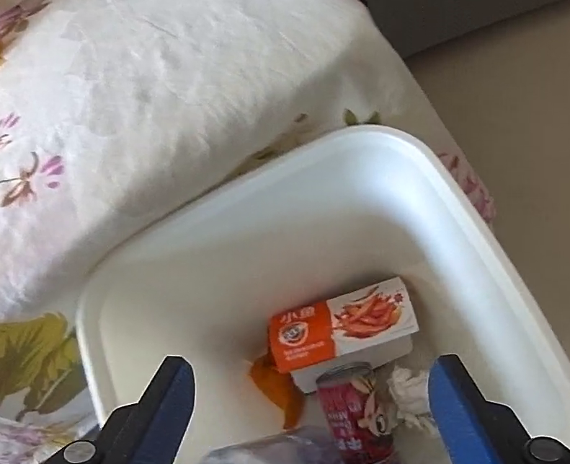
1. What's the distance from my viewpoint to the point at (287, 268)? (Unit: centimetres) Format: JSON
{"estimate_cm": 33.6}
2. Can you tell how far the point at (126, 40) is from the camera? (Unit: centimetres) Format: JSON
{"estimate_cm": 26.1}
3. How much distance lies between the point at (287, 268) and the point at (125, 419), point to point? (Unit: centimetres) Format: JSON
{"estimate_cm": 25.5}
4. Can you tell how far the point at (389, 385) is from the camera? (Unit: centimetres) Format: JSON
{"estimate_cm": 36.9}
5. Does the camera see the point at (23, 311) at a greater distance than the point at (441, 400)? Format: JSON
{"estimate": true}
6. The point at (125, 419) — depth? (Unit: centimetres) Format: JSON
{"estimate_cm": 8.5}
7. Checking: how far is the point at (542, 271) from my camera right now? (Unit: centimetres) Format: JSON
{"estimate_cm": 42.5}
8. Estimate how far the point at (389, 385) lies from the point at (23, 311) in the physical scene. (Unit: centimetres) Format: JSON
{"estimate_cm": 29.9}
